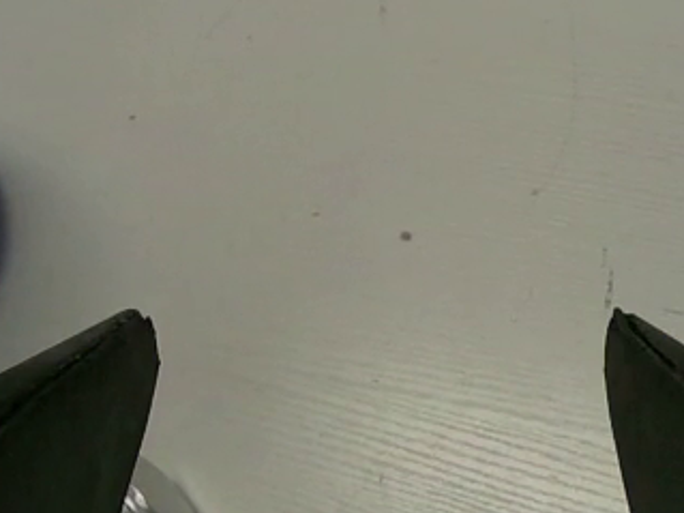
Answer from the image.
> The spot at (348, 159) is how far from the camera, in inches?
19.2 inches.
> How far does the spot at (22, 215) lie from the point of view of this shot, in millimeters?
540 millimeters.
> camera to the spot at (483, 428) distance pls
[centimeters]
40.0 centimeters.
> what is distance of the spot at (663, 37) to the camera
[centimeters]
46.1 centimeters.
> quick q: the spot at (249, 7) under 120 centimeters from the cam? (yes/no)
Yes.
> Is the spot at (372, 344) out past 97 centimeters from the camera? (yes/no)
No.
